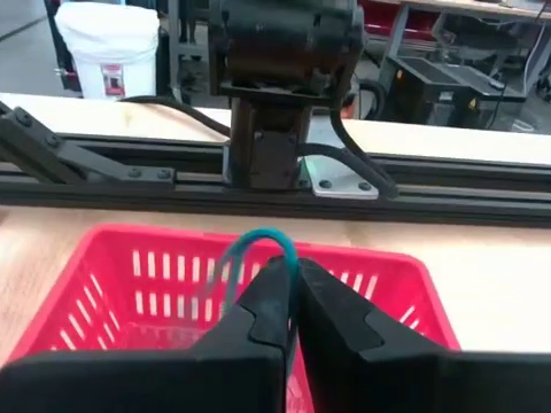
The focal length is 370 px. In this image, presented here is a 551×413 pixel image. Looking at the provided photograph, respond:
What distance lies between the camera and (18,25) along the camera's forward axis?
3091 millimetres

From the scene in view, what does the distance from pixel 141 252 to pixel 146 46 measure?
5.922ft

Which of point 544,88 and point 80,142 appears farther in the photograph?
point 544,88

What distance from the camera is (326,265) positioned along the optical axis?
0.172 metres

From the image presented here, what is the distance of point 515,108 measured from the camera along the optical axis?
1.789 m

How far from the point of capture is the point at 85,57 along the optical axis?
65.94 inches

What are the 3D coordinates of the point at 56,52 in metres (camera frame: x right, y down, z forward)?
(-1.201, -0.847, 1.976)

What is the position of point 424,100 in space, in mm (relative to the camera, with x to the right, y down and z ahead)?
(691, -495, 1762)

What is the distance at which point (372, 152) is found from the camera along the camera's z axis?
1.217 feet

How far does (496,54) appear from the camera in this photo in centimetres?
296.9

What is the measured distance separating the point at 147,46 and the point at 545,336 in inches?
73.51

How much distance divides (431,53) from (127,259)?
3252 millimetres

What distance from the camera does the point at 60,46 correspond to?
6.380ft

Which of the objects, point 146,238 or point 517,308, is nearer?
point 146,238

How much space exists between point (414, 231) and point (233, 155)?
5.80 inches

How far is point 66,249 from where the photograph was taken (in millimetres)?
223

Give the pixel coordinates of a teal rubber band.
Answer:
(261,248)

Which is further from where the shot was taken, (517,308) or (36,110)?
(36,110)
